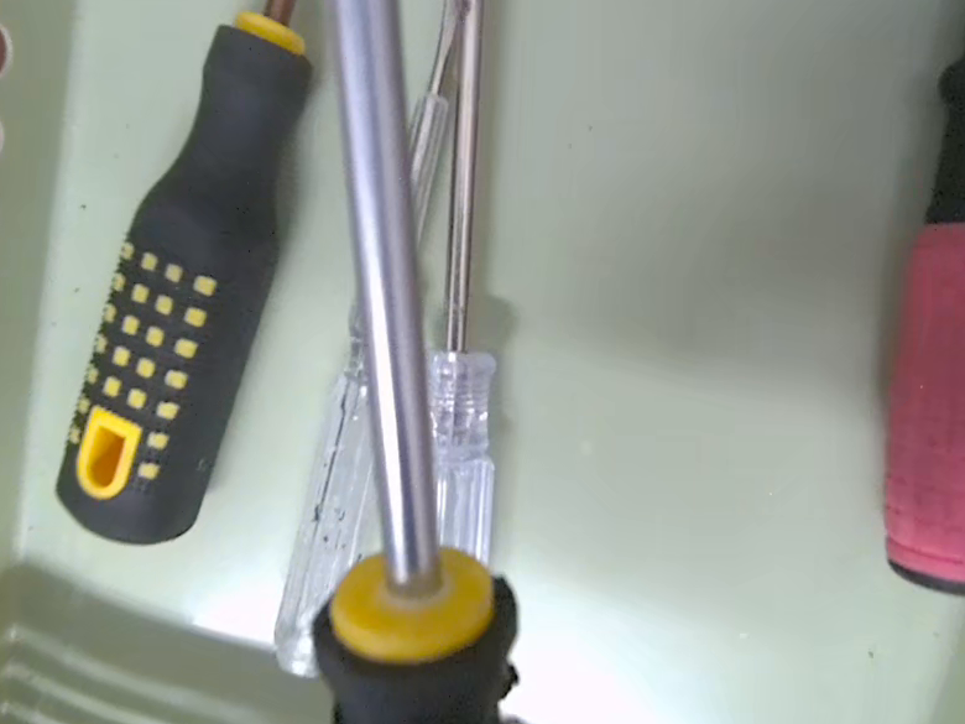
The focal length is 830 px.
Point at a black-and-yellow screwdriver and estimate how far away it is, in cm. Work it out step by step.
Position in the image: (204, 234)
Edges: (156, 182), (278, 219)
Apparent span = √((278 - 156)² + (219 - 182)²) = 127 px
Physical span ≈ 2.2 cm
Distance = focal length × physical span / apparent span = 830 × 2.2 / 127 = 14.4 cm
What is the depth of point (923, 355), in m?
0.134
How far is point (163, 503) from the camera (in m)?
0.155
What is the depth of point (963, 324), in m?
0.130
